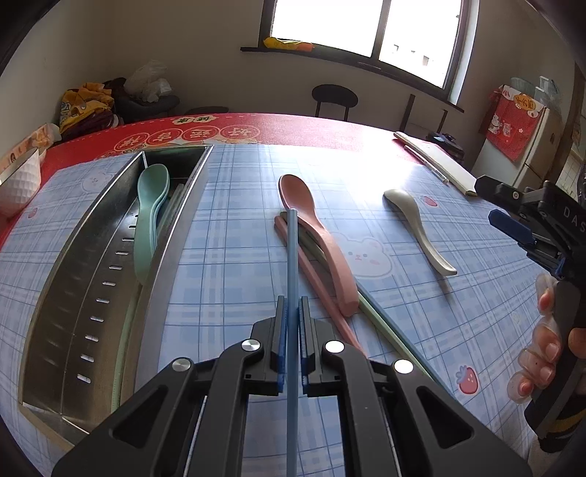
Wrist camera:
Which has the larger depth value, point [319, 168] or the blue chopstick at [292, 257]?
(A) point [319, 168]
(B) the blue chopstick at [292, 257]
(A) point [319, 168]
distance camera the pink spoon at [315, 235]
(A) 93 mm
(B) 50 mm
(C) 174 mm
(C) 174 mm
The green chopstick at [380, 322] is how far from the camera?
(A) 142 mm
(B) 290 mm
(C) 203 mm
(A) 142 mm
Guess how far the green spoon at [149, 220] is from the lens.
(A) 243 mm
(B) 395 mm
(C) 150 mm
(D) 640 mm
(C) 150 mm
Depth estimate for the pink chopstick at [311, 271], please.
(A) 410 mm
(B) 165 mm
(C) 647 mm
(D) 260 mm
(B) 165 mm
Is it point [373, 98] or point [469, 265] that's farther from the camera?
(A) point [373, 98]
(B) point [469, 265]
(A) point [373, 98]
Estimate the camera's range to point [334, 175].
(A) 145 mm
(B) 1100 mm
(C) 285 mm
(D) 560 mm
(C) 285 mm
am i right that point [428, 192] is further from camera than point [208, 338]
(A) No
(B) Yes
(B) Yes
